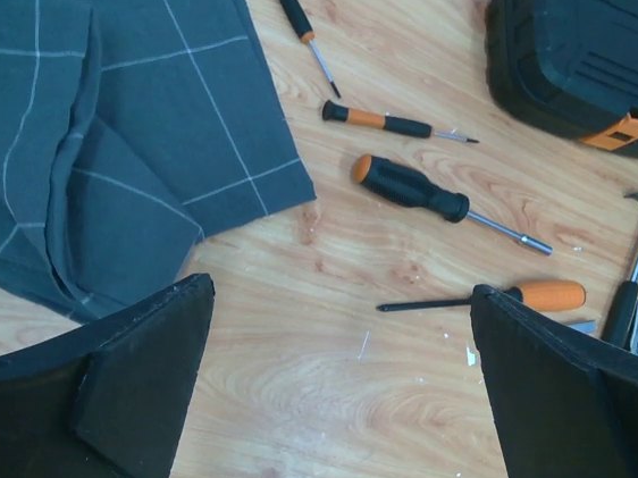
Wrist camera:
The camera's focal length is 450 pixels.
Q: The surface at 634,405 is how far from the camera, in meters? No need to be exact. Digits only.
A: 0.06
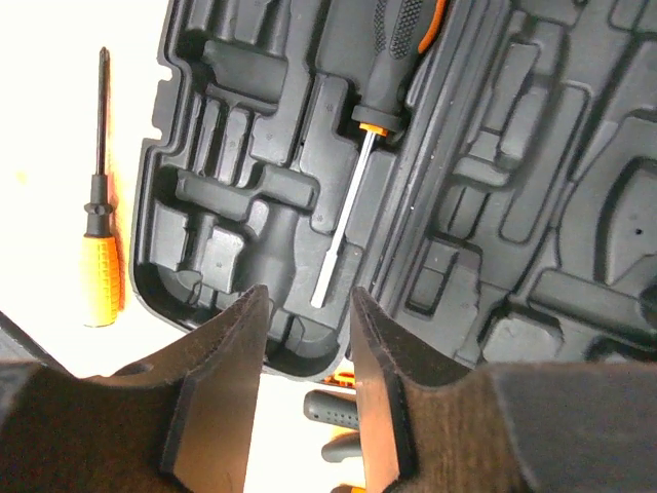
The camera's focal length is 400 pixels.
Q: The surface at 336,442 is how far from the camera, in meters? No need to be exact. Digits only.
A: 0.26
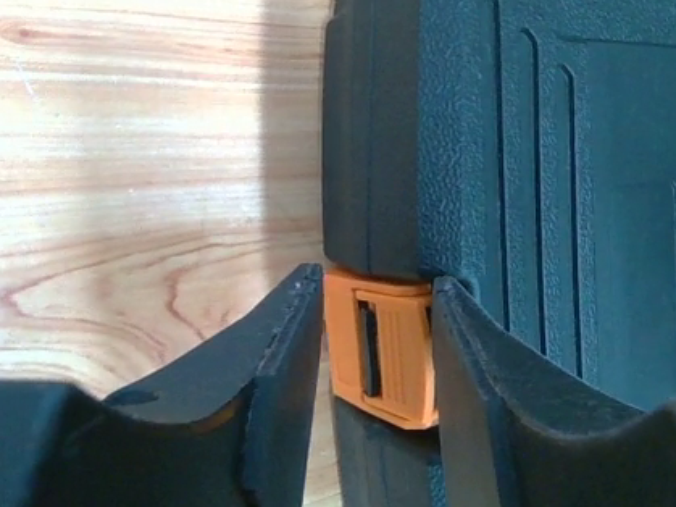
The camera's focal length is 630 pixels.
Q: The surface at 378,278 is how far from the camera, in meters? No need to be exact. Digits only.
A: 0.16
